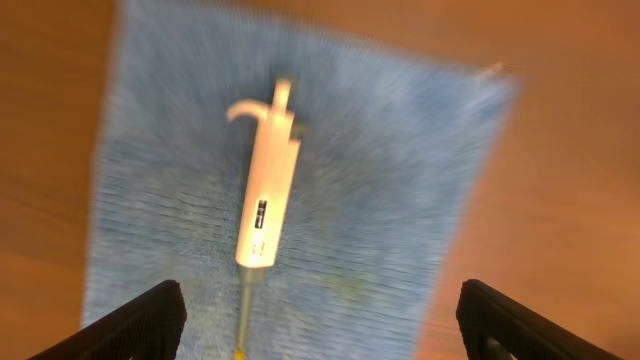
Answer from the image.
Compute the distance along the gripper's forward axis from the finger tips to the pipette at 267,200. About 13.1 cm
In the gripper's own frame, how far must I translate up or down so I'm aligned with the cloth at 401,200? Down: 5.5 cm
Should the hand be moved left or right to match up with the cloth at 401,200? Right
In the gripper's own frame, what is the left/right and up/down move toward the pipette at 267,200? Left: 4.2 cm, down: 4.3 cm
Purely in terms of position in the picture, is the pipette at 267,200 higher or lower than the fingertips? Higher
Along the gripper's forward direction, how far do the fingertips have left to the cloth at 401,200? About 15.9 cm
